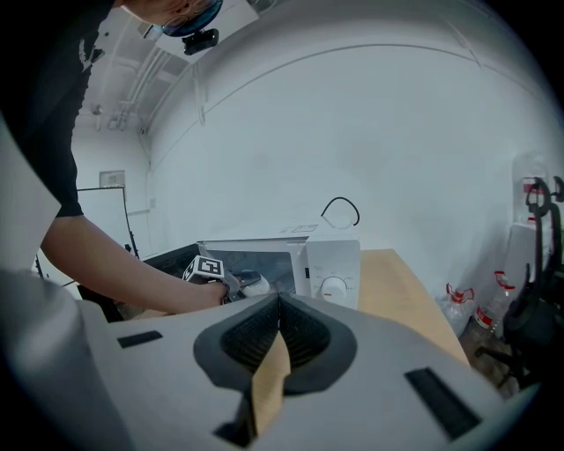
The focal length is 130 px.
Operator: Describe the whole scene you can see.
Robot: A person in a dark short-sleeved top reaches toward a white appliance with a round dial, which is on a light wooden table against a plain white wall. Clear plastic bottles with red parts and a black chair are on the right. Part of a grey gripper with black pieces fills the lower part of the view.
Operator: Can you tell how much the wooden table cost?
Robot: No, I can't tell the table's price from this photo.
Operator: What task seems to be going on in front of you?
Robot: A person seems to be using a hand-held device with a black-and-white marker to handle something at a white, microwave-like appliance.
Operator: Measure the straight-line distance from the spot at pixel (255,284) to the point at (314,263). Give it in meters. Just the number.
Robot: 0.22
